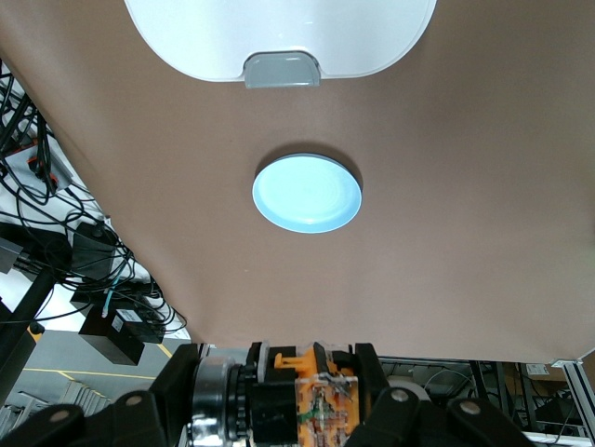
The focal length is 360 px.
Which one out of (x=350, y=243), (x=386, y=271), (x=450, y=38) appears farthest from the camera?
(x=386, y=271)

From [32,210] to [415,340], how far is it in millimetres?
1050

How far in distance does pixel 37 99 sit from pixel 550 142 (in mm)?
764

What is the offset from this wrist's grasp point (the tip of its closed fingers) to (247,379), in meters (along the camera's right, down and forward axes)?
(-0.009, -0.001, -0.027)

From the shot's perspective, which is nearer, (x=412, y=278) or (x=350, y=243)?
(x=350, y=243)

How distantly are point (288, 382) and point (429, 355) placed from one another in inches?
46.60

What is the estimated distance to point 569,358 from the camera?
3.602 ft

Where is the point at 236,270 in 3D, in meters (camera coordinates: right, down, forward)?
(-0.151, 0.109, 0.862)

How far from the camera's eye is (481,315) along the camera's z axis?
0.934 meters

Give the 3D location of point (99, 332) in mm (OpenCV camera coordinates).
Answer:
(-558, 301, 997)

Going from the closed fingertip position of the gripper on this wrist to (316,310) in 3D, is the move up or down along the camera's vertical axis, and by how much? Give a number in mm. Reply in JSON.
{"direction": "down", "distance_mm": 175}

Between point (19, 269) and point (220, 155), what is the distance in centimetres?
67.9

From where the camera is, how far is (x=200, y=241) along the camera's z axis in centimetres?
78.2

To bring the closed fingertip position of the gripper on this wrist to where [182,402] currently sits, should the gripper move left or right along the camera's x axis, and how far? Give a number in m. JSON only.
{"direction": "left", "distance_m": 0.032}

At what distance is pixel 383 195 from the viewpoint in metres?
0.629

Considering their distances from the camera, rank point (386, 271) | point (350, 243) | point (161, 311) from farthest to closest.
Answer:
1. point (161, 311)
2. point (386, 271)
3. point (350, 243)

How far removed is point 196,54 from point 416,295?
29.89 inches

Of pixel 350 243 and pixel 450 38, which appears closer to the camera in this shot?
pixel 450 38

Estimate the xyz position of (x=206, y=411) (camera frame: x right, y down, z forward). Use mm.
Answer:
(-33, 67, 128)

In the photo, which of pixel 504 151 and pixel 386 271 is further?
pixel 386 271

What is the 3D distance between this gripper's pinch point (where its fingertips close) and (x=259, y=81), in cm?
23.8

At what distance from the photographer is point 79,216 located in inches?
30.08

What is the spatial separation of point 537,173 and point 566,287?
0.395 metres

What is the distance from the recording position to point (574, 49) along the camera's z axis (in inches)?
16.57

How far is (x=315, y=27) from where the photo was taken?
0.919ft

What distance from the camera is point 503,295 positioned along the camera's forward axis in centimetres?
84.8

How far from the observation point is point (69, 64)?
1.603 ft
